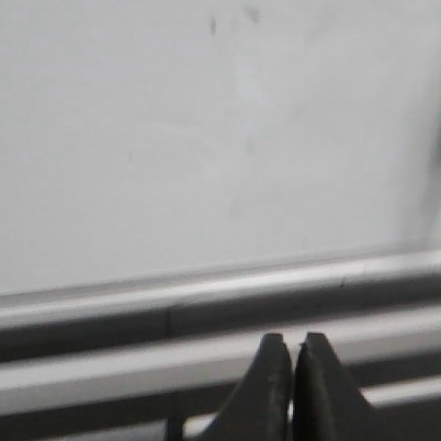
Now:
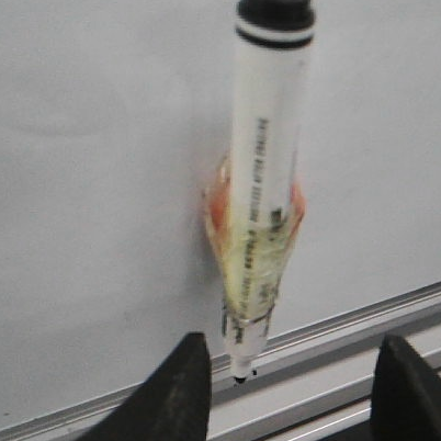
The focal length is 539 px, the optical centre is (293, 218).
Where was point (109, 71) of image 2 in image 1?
[434, 0]
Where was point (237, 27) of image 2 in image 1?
out of view
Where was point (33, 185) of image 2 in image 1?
[380, 62]
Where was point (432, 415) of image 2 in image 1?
on the gripper
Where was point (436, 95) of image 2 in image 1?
out of view
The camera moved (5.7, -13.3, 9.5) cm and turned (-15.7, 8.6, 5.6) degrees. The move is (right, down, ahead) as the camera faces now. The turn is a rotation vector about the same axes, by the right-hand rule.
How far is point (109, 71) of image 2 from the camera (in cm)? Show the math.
Same point in image 1: (434, 0)
Lens distortion: small
Corrected for the turn = (434, 0) rotated by (15.7, -8.6, -5.6) degrees = (334, -201)
Parallax in y = -201 - 71 = -272 px
Pixels from centre = -201 - 218 = -419 px
Depth = (focal length * move down - pixels from centre * move ahead) / parallax = (539 * (-13.3) - (-419) * 9.5) / (-272) = (-7168.7 - (-3980.5)) / (-272) = -3188.2 / (-272) = 11.7 cm
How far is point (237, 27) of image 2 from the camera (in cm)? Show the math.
Same point in image 1: out of view, so can't triangulate
Estimated depth ≈ 11.6 cm
